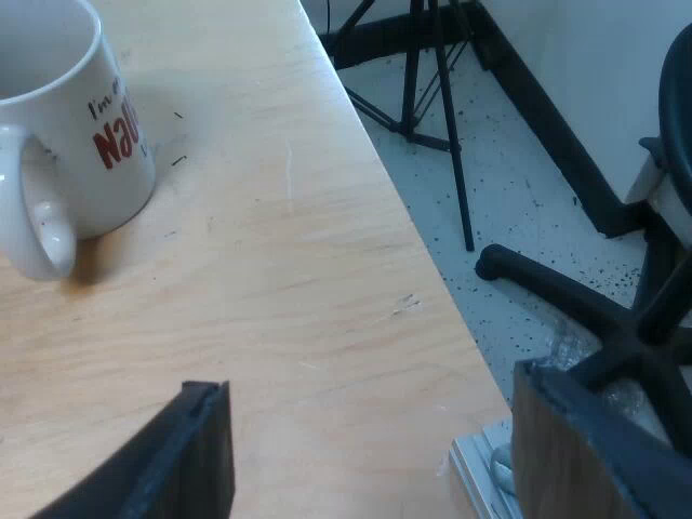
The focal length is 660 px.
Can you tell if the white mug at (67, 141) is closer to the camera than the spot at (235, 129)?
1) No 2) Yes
2

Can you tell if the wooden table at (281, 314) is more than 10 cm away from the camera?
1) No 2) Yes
2

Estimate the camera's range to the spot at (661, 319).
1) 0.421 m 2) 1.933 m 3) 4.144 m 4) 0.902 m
4

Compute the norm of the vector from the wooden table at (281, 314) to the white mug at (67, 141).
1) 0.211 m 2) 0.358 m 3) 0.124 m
3

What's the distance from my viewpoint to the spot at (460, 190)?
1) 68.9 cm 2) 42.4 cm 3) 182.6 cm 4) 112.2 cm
4

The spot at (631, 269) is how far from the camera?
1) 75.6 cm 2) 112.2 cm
2

